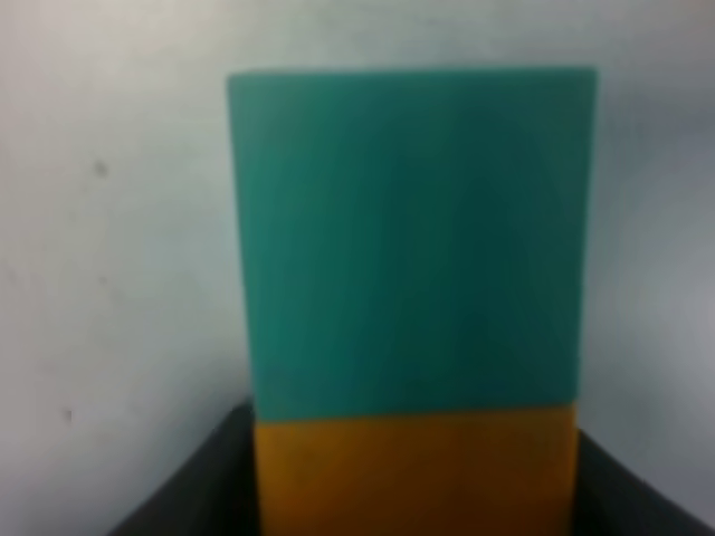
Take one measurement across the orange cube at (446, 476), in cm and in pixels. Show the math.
Actual size ≈ 4.7 cm
Opposite edges: (257, 488), (574, 468)
Apparent size = √((574 − 257)² + (488 − 468)²) = 318 px
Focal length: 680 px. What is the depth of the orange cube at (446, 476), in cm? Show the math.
Distance from the camera = focal length × actual size / apparent size = 680 × 4.7 / 318 = 10.1 cm
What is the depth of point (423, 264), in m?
0.09
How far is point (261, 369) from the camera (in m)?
0.09
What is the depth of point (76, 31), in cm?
10.5
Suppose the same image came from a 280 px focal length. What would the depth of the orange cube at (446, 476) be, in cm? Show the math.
Distance from the camera = focal length × actual size / apparent size = 280 × 4.7 / 318 = 4.1 cm
